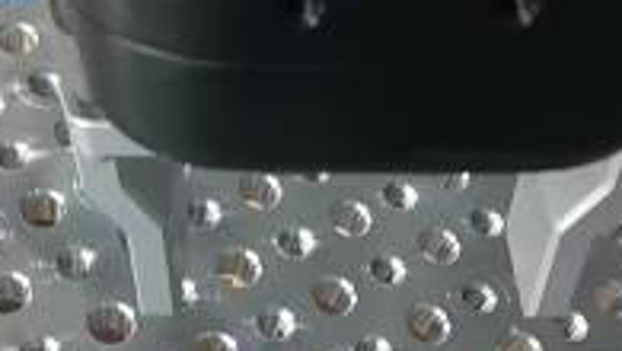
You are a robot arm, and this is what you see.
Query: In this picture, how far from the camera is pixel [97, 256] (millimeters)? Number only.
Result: 186
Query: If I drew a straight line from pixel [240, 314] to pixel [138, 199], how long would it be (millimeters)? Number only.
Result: 47
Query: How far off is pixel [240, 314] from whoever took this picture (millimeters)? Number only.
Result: 187
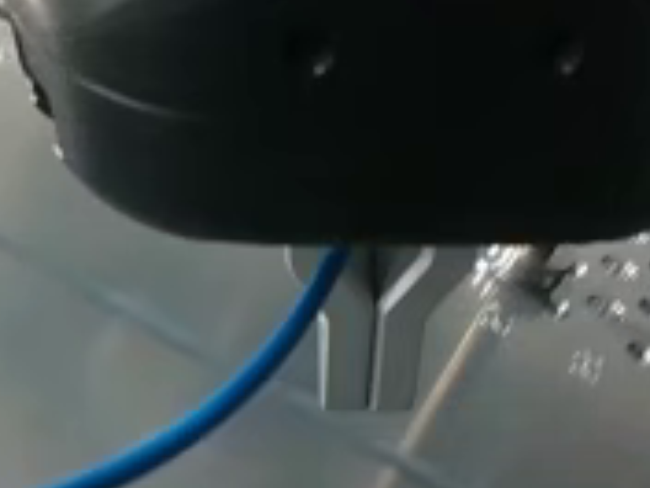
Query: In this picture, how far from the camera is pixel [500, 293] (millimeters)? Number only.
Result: 238
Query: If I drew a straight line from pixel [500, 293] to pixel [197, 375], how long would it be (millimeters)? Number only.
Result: 80
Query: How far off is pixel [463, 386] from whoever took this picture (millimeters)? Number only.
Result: 208
